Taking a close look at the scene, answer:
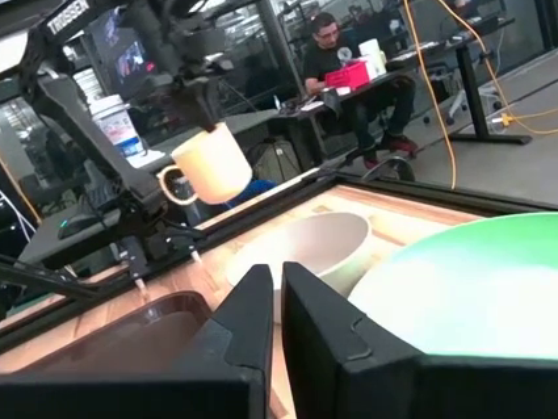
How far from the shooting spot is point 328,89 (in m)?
2.533

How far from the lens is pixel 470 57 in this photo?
302.1cm

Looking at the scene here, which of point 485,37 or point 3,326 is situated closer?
point 3,326

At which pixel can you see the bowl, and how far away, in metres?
(310, 248), 0.564 metres

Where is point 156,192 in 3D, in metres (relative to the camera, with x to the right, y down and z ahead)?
(-0.212, -0.030, 0.720)

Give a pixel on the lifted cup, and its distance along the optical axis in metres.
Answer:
(208, 163), 0.570 metres

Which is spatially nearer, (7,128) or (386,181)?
(386,181)

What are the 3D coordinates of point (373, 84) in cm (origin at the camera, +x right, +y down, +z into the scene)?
(53.3, -71.6, 250.3)

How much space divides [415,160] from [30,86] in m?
3.116

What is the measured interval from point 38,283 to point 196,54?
470 mm

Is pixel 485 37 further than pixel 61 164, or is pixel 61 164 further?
pixel 61 164

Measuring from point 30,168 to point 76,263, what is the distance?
8.879ft

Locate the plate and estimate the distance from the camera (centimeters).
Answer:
[515,285], 40.5 centimeters

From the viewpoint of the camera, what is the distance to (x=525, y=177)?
2572 millimetres

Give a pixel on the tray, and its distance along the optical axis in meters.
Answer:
(120, 340), 0.560 meters

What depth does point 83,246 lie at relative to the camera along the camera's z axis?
3.298 ft

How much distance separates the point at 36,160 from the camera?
3.233 metres

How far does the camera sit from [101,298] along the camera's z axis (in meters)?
0.724

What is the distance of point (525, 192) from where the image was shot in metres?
2.407

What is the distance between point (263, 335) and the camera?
6.7 centimetres

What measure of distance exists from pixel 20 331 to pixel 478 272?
0.714 meters
